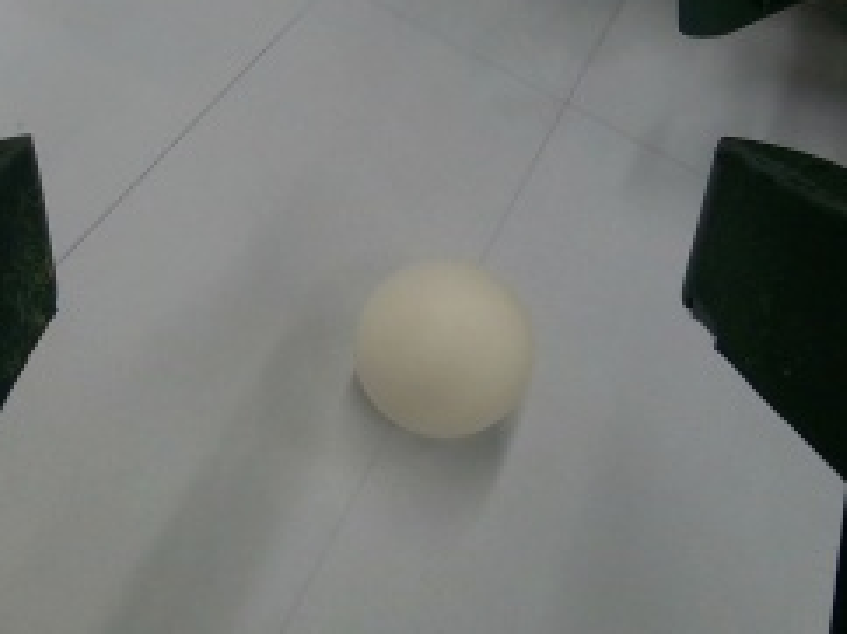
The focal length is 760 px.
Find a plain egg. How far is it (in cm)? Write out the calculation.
Location: (446, 352)
Edge pixels: (444, 260), (444, 439)
Size in the image = 439 - 260 = 179 px
True size ≈ 3.9 cm
Distance from the camera = focal length * true size / size in the image = 760 * 3.9 / 179 = 16.6 cm
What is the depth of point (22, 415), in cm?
16.9
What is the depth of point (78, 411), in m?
0.172
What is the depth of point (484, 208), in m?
0.226
